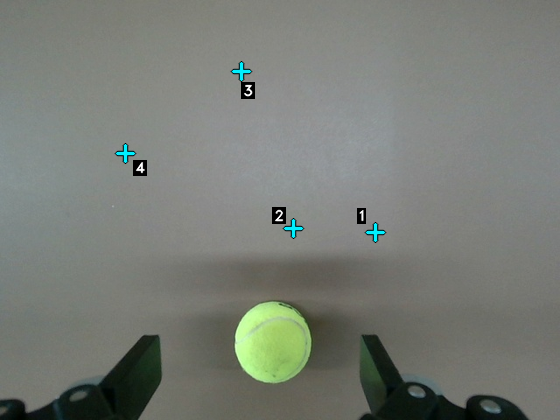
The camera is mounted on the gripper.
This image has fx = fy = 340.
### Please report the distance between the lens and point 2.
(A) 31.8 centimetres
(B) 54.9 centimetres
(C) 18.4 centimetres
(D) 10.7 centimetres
A

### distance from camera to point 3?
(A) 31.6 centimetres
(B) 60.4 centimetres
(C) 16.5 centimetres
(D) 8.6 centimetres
A

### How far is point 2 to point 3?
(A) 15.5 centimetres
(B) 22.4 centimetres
A

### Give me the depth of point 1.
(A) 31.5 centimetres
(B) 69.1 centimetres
A

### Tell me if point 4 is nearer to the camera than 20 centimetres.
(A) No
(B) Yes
A

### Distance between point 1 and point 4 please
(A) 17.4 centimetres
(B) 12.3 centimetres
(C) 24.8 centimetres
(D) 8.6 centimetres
C

